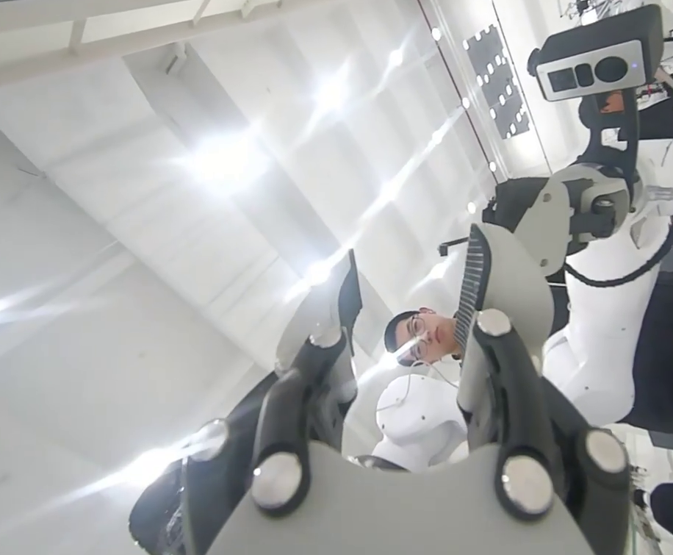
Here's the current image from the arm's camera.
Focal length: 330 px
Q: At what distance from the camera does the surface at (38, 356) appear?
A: Depth: 5.0 m.
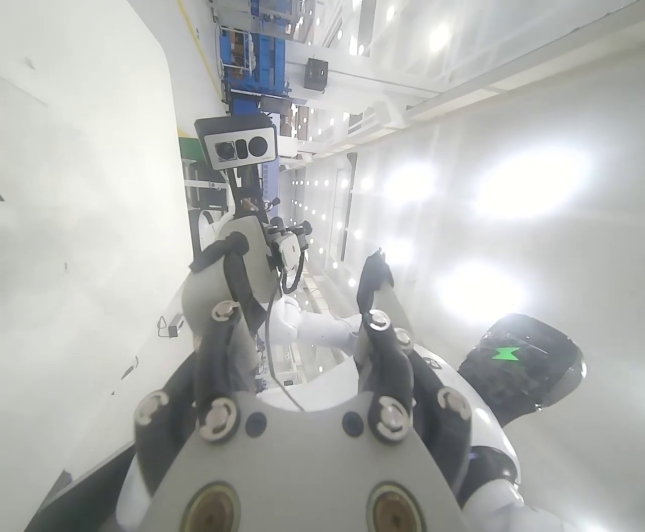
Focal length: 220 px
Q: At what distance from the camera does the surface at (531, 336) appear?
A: Depth: 0.5 m.
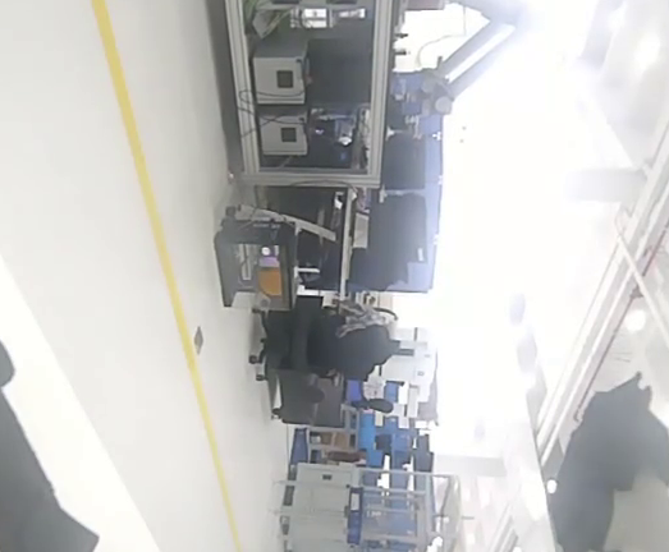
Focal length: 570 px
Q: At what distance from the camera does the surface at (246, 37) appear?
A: Depth: 3.0 m.
